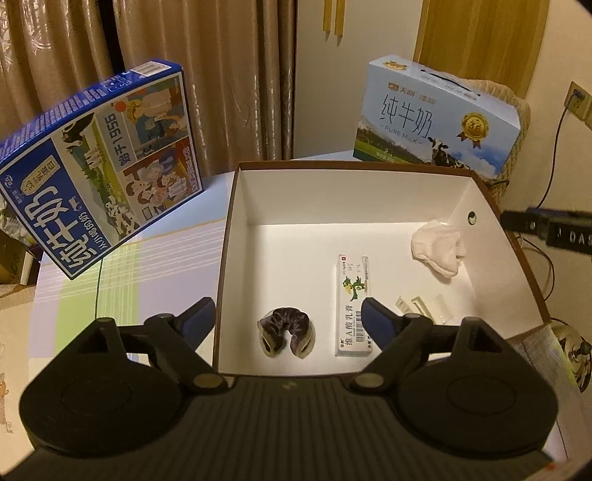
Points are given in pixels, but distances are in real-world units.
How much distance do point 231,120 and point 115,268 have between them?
1152 mm

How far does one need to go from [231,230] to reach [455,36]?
0.579m

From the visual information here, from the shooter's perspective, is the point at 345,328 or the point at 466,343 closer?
the point at 466,343

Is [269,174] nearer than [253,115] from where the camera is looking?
Yes

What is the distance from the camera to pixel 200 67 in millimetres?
1023

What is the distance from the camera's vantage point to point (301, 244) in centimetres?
39.1

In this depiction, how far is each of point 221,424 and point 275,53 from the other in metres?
1.256

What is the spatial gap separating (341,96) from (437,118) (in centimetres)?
51.6

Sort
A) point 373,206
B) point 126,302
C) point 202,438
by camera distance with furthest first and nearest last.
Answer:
point 373,206 → point 126,302 → point 202,438

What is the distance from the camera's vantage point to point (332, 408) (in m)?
0.051

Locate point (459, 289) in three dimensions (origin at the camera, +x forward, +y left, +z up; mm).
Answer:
(342, -248, -79)

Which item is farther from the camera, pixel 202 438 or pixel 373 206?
pixel 373 206

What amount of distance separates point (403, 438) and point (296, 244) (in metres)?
0.352

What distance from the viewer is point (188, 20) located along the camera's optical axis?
2.686 feet

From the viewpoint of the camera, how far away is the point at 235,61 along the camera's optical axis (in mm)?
1050

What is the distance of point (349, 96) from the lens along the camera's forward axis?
0.756 metres

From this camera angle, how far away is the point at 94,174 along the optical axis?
28.1 cm

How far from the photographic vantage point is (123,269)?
0.352 m

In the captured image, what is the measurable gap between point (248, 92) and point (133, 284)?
1.099m

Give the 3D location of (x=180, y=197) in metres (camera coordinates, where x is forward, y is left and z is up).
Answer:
(0.423, 0.177, 0.061)

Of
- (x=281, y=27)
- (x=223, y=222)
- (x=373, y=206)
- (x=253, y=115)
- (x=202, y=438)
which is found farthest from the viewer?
(x=253, y=115)

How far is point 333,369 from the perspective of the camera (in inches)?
10.97

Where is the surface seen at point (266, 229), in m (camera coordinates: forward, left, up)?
(0.406, 0.033, 0.008)
